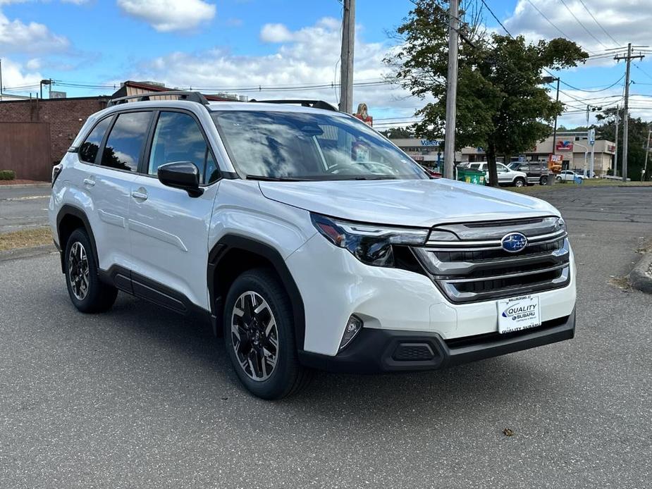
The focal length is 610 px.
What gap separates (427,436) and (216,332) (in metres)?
1.53

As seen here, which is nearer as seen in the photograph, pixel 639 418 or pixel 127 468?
pixel 127 468

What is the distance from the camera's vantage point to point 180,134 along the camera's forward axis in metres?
4.59

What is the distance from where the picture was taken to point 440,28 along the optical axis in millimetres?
26469

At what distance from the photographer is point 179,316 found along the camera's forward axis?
5762 millimetres

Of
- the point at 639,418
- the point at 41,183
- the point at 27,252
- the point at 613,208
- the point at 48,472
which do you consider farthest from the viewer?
the point at 41,183

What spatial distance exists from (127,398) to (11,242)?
6.46 m

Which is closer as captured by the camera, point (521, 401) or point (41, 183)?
point (521, 401)

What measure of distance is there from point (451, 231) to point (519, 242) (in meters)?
0.45

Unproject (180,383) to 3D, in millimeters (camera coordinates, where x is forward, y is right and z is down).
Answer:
(4109, -981, 936)

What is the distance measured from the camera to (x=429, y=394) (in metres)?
3.89

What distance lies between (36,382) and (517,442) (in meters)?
3.10

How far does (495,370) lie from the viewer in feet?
14.2

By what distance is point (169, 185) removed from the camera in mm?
4109

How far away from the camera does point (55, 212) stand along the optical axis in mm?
6016

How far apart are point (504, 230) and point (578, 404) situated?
1.30 m

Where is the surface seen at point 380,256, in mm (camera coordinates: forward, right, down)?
(3139, 282, 63)

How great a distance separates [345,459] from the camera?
310cm

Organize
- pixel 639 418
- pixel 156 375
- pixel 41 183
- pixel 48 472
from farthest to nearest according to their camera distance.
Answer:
pixel 41 183, pixel 156 375, pixel 639 418, pixel 48 472

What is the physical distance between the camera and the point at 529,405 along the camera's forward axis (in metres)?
3.77

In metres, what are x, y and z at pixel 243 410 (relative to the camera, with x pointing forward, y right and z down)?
(3.66, -0.49, 0.99)

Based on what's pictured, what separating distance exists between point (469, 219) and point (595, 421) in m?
1.43

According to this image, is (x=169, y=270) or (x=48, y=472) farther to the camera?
(x=169, y=270)
